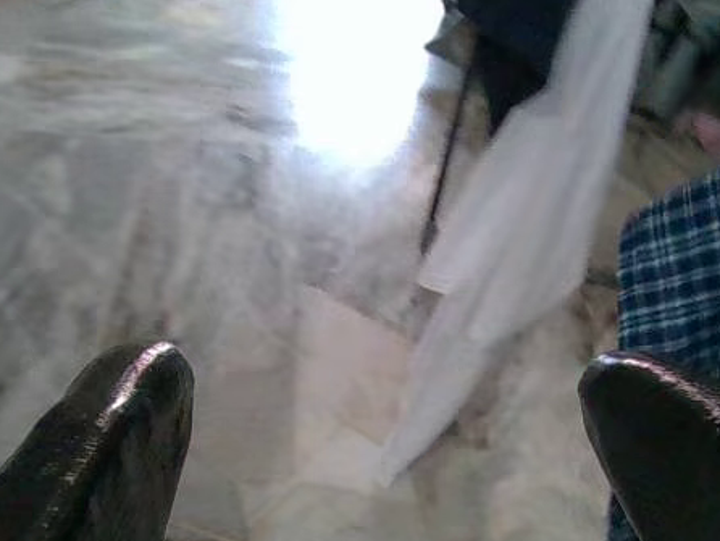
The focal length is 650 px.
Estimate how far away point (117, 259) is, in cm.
115.5
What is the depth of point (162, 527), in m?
0.090
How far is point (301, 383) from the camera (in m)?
1.025
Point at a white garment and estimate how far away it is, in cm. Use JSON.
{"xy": [507, 257], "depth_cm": 57.6}
